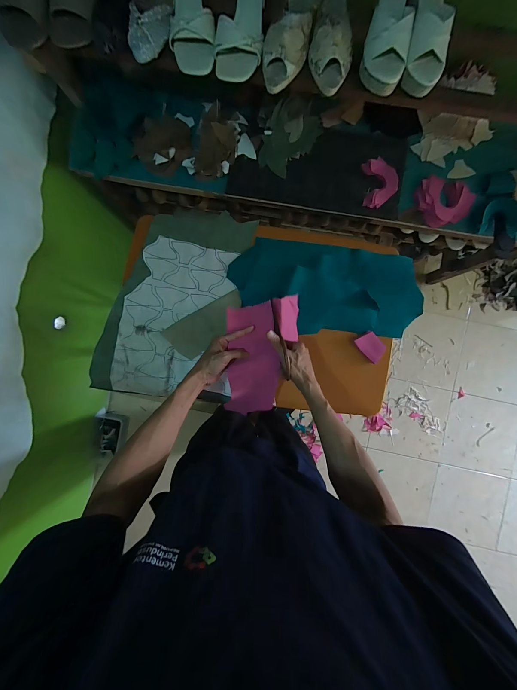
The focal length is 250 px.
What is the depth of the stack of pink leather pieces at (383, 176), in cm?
76.6
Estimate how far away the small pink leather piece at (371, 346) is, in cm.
67.4
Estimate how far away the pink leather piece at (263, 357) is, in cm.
61.2
